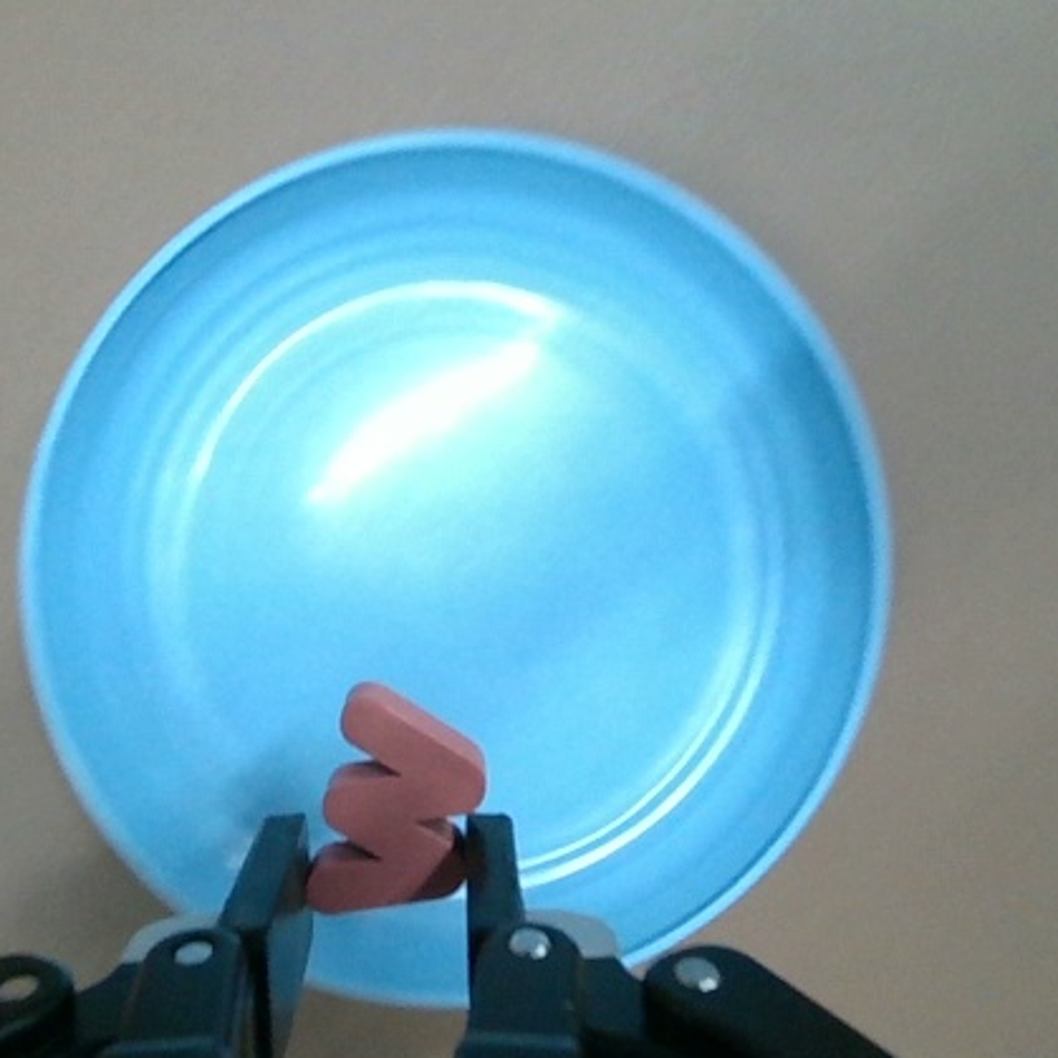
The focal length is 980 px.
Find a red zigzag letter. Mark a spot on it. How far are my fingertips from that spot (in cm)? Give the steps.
Where the fingertips would meet: pixel (385, 864), depth ≈ 16.4 cm
Red zigzag letter: pixel (397, 789), depth ≈ 14.7 cm
Forward = object depth - fingertip depth = 14.7 - 16.4 = -1.7 cm
Right of the fingertips ≈ 0.3 cm
Down from the fingertips ≈ -1.8 cm
Total distance = sqrt(forward^2 + right^2 + down^2) = sqrt((-1.7)^2 + 0.3^2 + (-1.8)^2) = 2.5 cm
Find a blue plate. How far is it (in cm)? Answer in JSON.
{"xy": [470, 433], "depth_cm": 24.2}
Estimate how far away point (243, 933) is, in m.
0.12
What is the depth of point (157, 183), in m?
0.24
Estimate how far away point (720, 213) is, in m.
0.26
